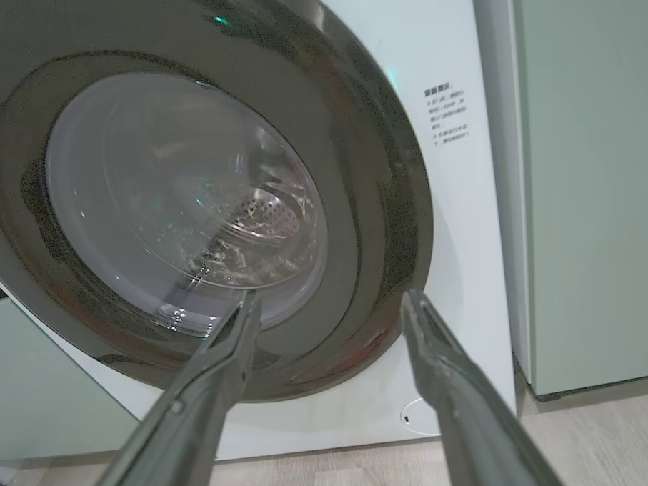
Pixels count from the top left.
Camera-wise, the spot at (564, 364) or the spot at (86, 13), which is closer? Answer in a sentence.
Of the spot at (564, 364) and the spot at (86, 13), nearest the camera position is the spot at (86, 13).
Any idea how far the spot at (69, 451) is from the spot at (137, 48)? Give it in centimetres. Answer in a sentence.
The spot at (69, 451) and the spot at (137, 48) sit about 85.2 cm from each other.
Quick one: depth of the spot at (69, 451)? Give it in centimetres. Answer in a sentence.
The z-distance from the camera to the spot at (69, 451) is 73.4 cm.
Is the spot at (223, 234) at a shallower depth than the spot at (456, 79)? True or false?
False
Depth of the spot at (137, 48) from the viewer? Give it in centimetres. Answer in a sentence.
The depth of the spot at (137, 48) is 28.1 cm.
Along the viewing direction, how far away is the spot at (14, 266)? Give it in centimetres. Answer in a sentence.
The distance from the camera to the spot at (14, 266) is 39.7 cm.
